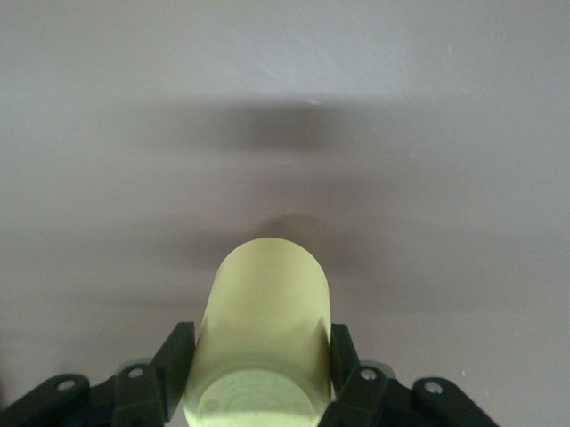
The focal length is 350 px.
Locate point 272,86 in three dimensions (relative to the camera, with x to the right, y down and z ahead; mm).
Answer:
(-9, -84, 224)

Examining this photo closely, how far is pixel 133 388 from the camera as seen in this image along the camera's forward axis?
10.6 cm

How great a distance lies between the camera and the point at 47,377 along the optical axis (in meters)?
0.309

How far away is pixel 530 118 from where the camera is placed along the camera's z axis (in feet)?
0.734

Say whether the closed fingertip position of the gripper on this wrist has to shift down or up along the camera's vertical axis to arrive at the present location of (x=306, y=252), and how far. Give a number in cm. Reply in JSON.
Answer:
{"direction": "up", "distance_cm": 3.9}

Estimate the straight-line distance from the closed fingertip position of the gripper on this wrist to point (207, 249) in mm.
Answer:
115

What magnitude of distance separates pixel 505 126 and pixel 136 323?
31.4 cm

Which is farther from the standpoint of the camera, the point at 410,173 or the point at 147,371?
the point at 410,173

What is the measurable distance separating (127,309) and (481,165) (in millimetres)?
291

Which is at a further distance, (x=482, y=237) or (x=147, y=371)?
(x=482, y=237)

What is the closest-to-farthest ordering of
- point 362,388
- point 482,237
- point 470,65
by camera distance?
1. point 362,388
2. point 470,65
3. point 482,237

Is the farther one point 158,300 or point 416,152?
point 158,300

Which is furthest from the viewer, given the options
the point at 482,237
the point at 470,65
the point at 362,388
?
the point at 482,237

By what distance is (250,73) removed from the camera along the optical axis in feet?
0.728

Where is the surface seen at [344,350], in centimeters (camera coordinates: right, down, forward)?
(2.2, 5.1, 13.0)

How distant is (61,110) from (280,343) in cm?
22.1

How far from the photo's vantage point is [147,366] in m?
0.118

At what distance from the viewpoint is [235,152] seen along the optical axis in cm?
23.8

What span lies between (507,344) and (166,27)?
347 millimetres

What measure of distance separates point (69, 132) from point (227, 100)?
0.374ft

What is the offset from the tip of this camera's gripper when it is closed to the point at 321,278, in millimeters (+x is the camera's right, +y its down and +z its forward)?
(28, -26, 17)

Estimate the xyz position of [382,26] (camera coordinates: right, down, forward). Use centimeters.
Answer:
(5.9, -11.6, 21.0)

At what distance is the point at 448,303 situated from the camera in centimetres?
26.9

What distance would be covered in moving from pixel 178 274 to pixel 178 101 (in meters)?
0.130

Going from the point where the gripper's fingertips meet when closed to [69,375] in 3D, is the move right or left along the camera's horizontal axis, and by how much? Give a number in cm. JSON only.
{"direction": "left", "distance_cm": 5.9}

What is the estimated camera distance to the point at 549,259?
0.254 m

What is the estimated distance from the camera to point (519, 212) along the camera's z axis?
0.244 metres
